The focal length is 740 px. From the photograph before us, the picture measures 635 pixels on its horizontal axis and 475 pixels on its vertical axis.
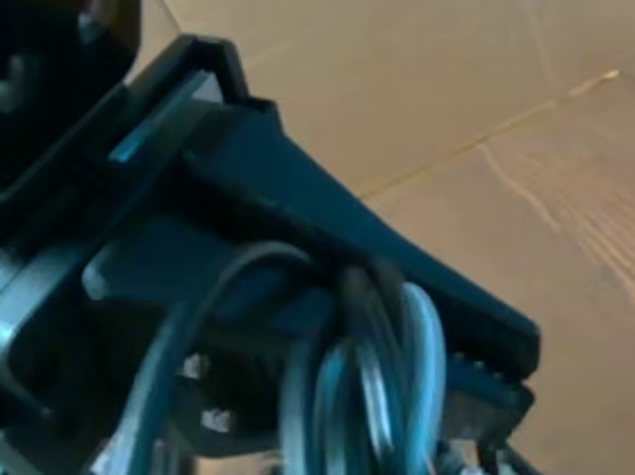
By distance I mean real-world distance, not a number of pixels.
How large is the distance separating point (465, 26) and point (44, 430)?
845mm

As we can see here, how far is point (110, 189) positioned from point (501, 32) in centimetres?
84.2

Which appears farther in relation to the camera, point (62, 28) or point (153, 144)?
point (153, 144)

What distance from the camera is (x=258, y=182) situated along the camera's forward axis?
0.143 metres

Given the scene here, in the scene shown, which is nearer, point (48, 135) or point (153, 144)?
point (48, 135)

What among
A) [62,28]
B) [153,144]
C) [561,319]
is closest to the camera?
[62,28]

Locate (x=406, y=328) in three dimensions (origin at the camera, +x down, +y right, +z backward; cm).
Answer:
(1.3, 1.3, -10.4)

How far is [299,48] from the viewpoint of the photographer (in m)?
0.890

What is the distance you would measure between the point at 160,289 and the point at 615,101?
33.64 inches

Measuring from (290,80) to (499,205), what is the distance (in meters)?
0.300

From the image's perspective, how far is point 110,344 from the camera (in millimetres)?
138

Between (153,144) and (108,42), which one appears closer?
(108,42)

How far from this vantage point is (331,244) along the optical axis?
0.138 metres

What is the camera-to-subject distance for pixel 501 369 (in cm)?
13.6

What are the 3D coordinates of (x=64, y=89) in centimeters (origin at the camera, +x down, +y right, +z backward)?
(-2.3, -4.0, -12.1)

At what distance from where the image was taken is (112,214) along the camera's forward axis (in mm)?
140

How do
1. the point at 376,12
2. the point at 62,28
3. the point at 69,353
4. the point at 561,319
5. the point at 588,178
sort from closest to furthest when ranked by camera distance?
1. the point at 62,28
2. the point at 69,353
3. the point at 561,319
4. the point at 588,178
5. the point at 376,12

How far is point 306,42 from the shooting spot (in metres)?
0.888

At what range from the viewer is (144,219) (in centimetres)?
14.1

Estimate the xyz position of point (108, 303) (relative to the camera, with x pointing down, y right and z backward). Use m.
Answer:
(0.012, -0.036, -0.130)

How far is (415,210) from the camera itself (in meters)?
0.870

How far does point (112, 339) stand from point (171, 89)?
6.2cm

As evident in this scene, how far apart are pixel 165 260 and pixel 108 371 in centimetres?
2.7
